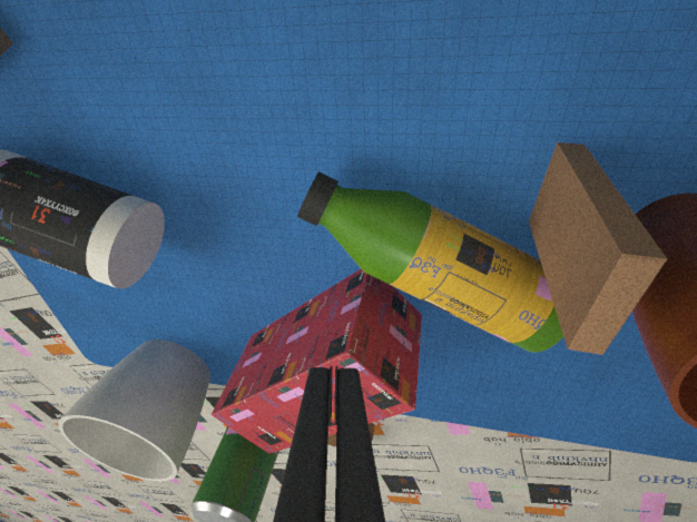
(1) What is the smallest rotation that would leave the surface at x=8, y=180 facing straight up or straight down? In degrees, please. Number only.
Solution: 68
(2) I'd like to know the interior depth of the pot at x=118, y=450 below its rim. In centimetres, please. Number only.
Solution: 9.4
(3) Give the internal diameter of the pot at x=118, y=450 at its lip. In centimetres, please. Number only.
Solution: 10.8
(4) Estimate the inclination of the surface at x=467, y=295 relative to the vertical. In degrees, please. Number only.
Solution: 81
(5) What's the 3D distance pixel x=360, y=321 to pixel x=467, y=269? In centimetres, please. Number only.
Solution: 7.4
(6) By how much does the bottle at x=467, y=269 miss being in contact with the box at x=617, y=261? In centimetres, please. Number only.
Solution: 1.0
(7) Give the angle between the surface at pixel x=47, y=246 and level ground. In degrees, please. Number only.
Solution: 9
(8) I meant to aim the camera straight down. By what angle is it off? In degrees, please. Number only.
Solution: 40
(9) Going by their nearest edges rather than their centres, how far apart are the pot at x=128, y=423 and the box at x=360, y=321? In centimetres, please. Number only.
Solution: 7.1
